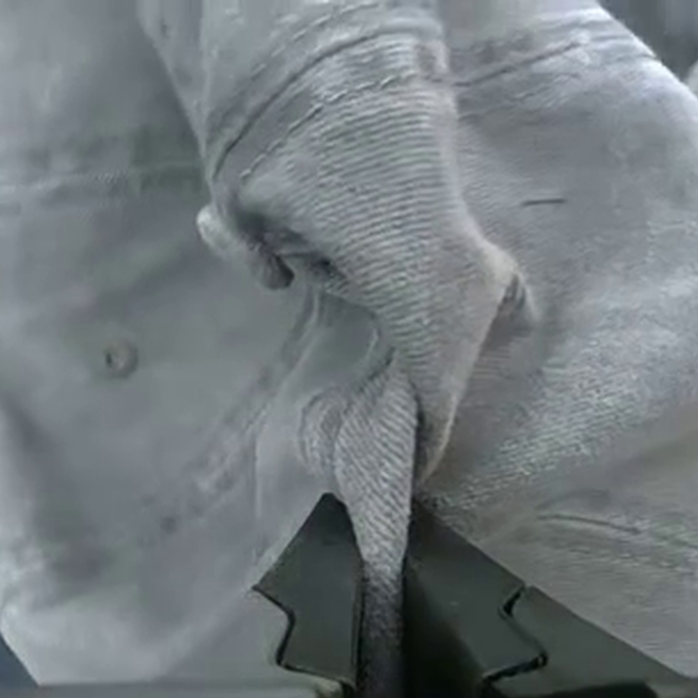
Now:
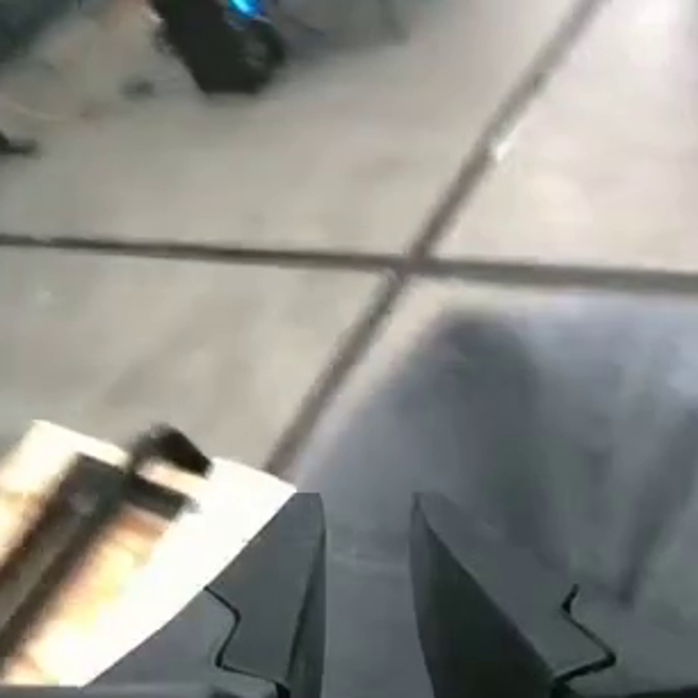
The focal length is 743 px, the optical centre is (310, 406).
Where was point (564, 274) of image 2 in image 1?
out of view
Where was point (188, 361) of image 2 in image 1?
hidden
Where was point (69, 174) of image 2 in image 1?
out of view
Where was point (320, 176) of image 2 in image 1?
out of view
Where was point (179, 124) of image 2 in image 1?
out of view
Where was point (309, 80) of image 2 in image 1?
out of view
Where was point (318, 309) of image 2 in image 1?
hidden
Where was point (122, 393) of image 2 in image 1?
hidden
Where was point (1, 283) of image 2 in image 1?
hidden
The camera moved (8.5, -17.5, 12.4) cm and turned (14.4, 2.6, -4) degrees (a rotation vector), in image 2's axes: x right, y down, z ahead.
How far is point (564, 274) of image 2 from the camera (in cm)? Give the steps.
Match in image 1: out of view, so can't triangulate
Depth: about 175.5 cm
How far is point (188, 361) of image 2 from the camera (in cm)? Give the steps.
Match in image 1: hidden, so can't triangulate
Depth: about 210.6 cm
